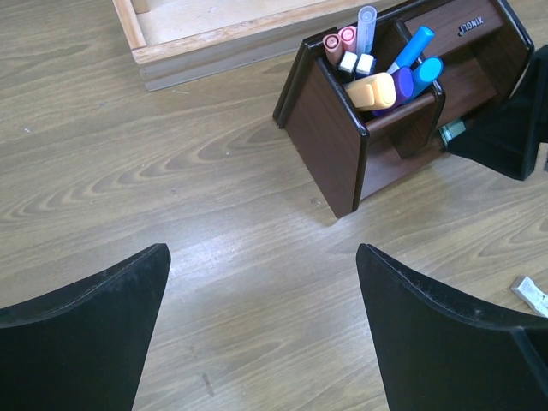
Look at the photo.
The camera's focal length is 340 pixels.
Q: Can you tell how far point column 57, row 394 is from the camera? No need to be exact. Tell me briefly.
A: The distance between the lens and point column 57, row 394 is 8 centimeters.
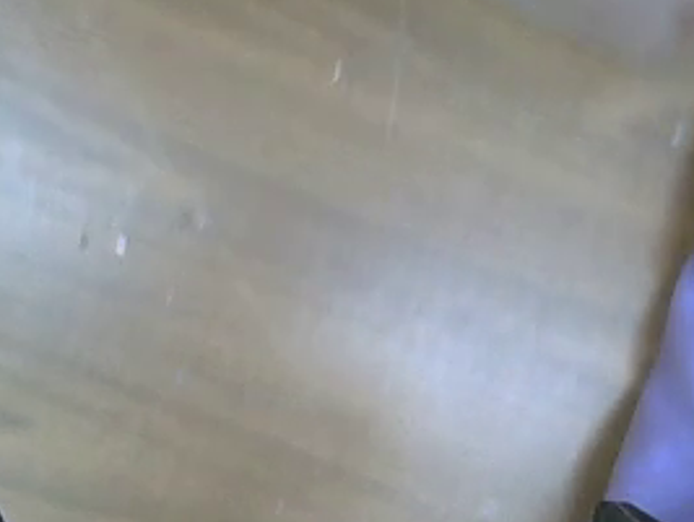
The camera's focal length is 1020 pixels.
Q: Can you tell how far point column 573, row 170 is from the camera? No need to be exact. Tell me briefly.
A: The distance between the lens and point column 573, row 170 is 28 centimeters.
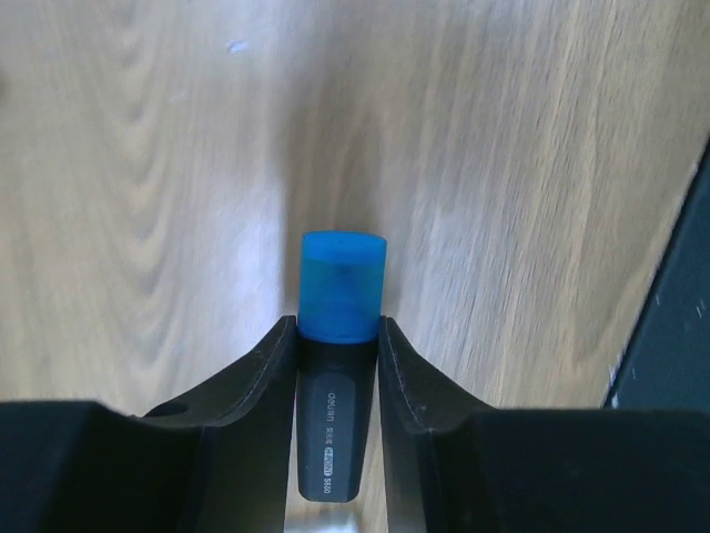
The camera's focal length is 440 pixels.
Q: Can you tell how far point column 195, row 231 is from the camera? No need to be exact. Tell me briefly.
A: The distance between the lens and point column 195, row 231 is 15 centimeters.
